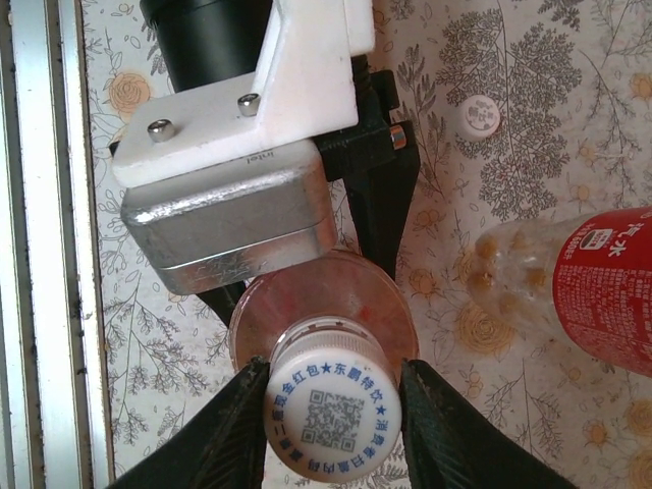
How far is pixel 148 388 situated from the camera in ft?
0.86

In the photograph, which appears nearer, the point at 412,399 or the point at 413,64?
the point at 412,399

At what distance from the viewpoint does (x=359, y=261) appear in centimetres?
13.3

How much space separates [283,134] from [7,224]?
26.1cm

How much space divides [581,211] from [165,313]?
30.3 cm

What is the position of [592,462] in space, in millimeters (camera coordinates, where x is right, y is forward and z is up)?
(196, 290, -158)

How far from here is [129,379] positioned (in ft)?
0.86

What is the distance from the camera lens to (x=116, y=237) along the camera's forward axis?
261 millimetres

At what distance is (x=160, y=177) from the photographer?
78 mm

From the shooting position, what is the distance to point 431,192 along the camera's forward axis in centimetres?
27.8

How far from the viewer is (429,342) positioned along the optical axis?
0.28 m

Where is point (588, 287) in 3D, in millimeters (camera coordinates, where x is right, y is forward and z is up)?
(101, 152, -15)

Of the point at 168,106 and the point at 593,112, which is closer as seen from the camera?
the point at 168,106

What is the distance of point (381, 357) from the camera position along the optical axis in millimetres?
91

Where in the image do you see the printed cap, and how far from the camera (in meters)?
(328, 417), 0.086 meters

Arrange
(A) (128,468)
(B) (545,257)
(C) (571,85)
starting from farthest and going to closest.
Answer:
(C) (571,85) → (A) (128,468) → (B) (545,257)

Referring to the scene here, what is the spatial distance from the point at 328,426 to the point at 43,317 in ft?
0.82

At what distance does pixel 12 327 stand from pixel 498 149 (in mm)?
348
